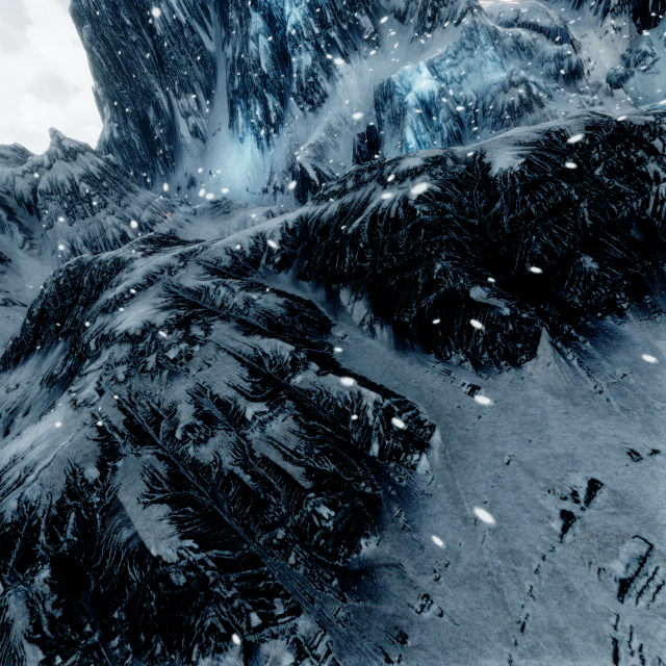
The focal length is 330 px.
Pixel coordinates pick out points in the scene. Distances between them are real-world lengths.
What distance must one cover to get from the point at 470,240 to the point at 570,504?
3.02 m

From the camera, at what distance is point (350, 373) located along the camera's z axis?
382 centimetres

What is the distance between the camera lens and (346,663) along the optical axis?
2174 millimetres

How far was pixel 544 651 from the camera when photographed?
205 cm

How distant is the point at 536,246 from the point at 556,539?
3.07 meters

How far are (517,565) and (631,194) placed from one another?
432 centimetres

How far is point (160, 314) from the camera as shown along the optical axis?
4707 millimetres

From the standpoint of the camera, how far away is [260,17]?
18188mm

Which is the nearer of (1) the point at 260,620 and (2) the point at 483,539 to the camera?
(1) the point at 260,620

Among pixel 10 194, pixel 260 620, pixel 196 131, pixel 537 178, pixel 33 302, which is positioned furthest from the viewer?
pixel 196 131

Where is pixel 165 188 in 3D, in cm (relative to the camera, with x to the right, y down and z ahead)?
(-1294, -1117, 2580)

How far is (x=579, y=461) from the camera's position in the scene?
107 inches

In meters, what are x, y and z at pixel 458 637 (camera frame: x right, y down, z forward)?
(0.83, 2.01, 2.20)

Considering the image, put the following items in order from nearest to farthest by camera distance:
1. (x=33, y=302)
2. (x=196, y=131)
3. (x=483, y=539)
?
1. (x=483, y=539)
2. (x=33, y=302)
3. (x=196, y=131)

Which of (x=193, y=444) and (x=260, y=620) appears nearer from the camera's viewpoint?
(x=260, y=620)

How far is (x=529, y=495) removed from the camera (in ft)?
8.64

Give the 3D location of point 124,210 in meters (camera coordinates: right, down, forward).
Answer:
(-9.37, -5.49, 14.96)

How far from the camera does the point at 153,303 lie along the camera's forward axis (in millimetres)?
5328

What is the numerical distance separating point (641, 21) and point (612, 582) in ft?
65.9

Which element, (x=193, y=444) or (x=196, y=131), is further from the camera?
(x=196, y=131)

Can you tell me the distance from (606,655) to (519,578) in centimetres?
51

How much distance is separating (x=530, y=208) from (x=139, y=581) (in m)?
5.42

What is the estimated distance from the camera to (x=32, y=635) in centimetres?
251
